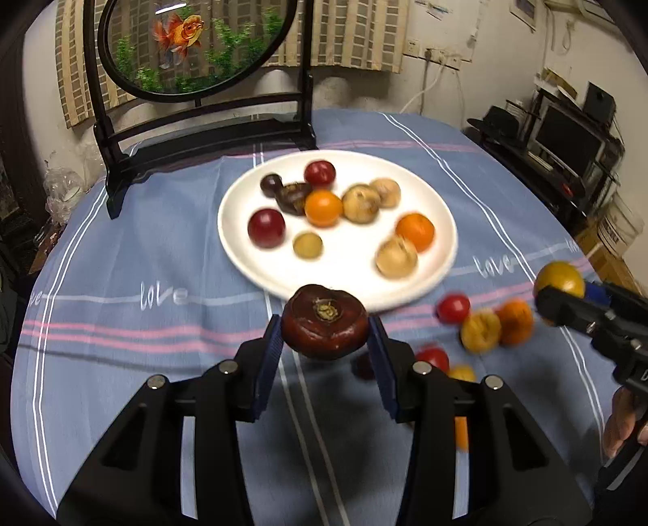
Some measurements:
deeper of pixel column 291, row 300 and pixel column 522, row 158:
Pixel column 522, row 158.
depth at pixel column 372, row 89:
88.3 centimetres.
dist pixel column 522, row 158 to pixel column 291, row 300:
114.8 centimetres.
